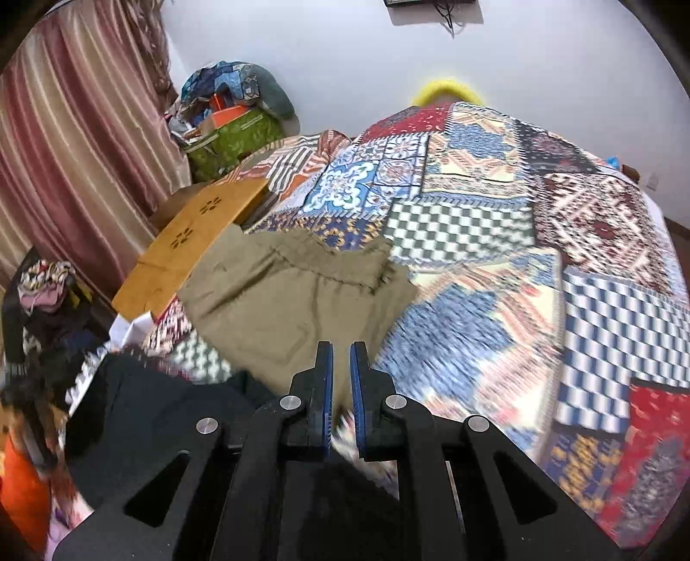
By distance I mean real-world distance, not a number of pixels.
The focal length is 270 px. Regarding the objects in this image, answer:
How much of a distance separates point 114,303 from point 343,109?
1389 millimetres

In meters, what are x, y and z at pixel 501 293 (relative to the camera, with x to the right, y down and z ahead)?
(0.144, 0.006, 0.202)

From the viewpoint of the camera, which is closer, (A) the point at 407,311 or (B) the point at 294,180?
(A) the point at 407,311

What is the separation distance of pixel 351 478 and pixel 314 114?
1.633 meters

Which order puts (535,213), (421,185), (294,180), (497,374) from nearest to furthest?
1. (497,374)
2. (535,213)
3. (421,185)
4. (294,180)

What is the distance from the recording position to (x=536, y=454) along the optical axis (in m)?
0.117

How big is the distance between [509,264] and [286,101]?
1.534m

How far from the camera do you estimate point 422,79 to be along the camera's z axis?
0.926 metres

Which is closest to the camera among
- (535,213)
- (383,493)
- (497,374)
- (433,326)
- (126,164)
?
(383,493)

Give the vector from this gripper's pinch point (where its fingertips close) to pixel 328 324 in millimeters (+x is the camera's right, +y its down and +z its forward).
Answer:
(-10, 0, 120)

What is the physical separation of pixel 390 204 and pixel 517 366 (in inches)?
11.83

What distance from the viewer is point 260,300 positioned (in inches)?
11.42

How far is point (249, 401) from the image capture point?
19.0 centimetres

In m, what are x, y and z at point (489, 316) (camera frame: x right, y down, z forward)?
(0.125, 0.025, 0.194)

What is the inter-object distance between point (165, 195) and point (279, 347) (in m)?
1.575

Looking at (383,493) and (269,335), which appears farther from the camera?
(269,335)

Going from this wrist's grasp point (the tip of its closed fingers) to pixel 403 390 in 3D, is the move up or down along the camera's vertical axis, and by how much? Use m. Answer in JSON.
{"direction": "down", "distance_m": 0.042}

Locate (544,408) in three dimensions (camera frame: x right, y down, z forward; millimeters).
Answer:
(146, 86, 131)

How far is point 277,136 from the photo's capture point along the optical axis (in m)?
1.443

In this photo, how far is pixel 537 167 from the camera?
30.4 centimetres

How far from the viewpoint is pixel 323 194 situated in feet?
1.507

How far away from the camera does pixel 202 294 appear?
0.325 m

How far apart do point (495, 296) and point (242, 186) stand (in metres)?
0.731

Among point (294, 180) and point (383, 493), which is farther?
point (294, 180)

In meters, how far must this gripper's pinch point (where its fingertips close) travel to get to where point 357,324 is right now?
0.112

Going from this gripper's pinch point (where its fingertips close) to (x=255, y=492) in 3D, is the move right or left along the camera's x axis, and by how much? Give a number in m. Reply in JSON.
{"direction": "left", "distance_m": 0.019}

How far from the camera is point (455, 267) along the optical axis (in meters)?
0.287
